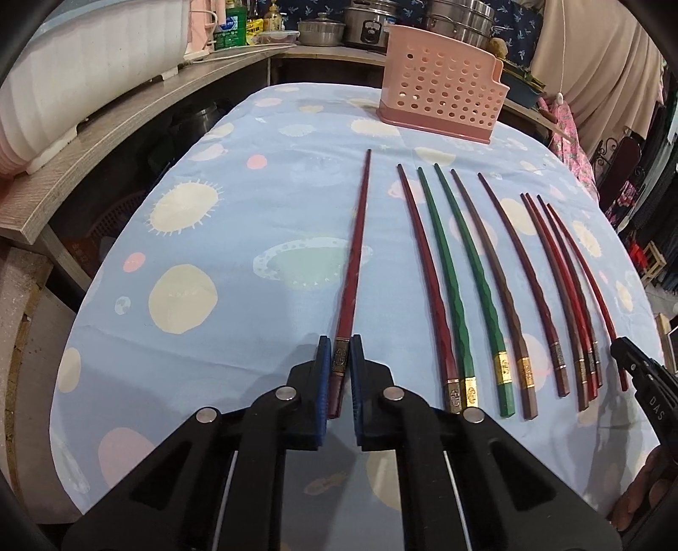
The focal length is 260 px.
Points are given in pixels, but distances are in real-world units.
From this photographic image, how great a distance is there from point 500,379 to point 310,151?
24.8cm

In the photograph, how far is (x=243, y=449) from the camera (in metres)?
0.052

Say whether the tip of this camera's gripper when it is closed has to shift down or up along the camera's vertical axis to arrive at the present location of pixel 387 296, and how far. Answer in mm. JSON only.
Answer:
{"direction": "up", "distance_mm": 22}

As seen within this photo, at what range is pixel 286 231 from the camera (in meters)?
0.174

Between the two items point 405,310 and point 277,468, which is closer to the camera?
point 277,468

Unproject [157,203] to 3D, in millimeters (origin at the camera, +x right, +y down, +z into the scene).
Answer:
(-161, -63, 183)

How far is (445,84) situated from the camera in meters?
0.256

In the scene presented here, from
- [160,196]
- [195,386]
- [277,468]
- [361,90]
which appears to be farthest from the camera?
[361,90]

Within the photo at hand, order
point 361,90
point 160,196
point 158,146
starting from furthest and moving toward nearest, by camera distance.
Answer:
point 158,146 > point 361,90 > point 160,196

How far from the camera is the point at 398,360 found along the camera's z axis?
0.425 ft

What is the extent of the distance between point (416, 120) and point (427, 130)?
2.1 centimetres

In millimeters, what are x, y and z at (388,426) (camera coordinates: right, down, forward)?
(15, 46, 69)

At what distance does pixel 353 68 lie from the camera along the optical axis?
0.638m

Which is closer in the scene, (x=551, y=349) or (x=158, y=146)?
(x=551, y=349)

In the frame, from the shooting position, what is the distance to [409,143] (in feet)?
0.889

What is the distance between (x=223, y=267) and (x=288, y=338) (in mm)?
63

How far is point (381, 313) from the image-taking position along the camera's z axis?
14.5cm

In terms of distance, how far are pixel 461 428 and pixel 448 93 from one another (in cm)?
36.9

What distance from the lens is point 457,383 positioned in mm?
121

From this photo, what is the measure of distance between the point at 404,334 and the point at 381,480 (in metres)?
0.079

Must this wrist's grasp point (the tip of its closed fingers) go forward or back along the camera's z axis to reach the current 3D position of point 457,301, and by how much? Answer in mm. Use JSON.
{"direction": "forward", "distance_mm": 19}

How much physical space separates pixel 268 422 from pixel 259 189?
0.180 metres

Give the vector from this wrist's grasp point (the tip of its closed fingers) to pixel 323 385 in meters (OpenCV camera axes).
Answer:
(-0.006, 0.006, -0.041)

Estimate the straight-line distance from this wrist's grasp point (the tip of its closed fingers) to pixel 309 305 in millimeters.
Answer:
27

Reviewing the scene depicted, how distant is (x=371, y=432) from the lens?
0.066 metres

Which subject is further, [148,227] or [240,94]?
[240,94]

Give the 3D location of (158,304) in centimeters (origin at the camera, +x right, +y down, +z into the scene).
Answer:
(-11.2, 1.8, 13.2)
